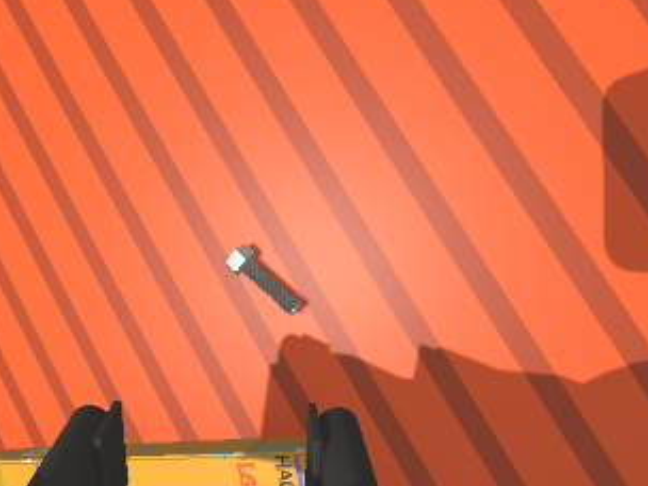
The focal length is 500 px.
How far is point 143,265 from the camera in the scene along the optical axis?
0.185 metres

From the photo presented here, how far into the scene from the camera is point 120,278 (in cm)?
18.8

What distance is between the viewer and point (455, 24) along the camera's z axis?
0.158 m

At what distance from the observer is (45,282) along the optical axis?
19.7 cm

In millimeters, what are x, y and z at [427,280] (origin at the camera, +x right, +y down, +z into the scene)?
(31, 12, 160)

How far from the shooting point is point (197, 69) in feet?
0.586

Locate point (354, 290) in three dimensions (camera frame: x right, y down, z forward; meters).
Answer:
(0.009, 0.016, 0.166)

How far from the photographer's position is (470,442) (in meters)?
0.157

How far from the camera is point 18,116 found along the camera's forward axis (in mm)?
199

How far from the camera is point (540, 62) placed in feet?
0.502
